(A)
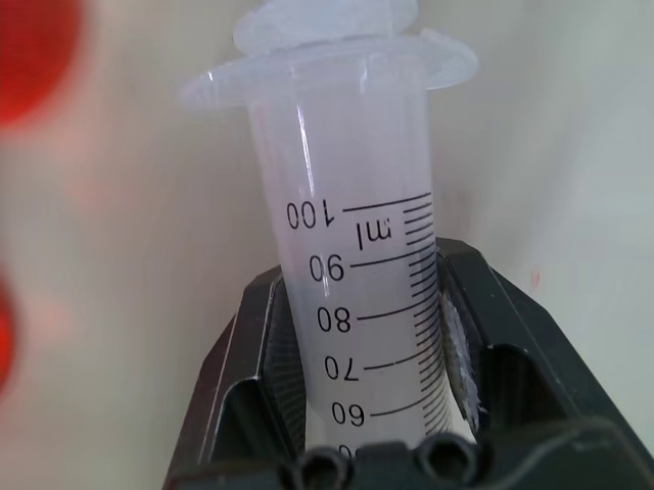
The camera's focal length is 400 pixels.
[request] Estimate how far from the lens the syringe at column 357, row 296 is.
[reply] about 7.4 cm
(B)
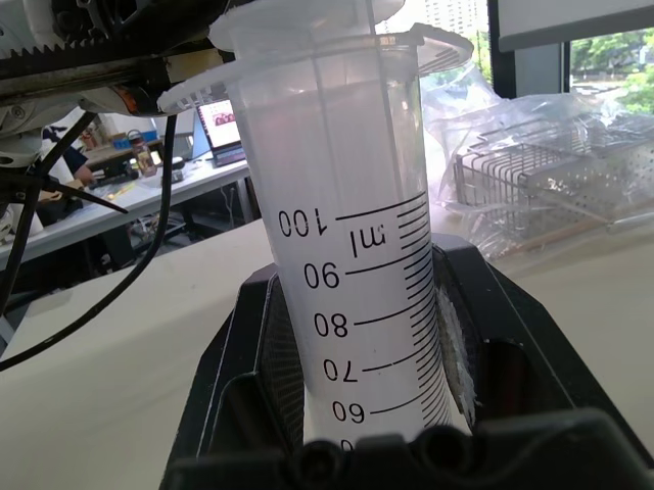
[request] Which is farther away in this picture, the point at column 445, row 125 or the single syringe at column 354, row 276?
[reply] the point at column 445, row 125
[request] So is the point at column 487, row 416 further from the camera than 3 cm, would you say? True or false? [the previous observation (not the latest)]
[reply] true
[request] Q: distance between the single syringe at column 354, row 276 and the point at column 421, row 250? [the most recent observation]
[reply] about 1.4 cm
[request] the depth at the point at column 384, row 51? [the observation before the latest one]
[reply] about 7.1 cm
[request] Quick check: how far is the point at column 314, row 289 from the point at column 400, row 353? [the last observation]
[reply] about 2.1 cm
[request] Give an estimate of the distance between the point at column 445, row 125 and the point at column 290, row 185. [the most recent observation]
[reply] about 48.4 cm
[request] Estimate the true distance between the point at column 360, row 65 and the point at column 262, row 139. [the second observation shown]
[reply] about 2.0 cm
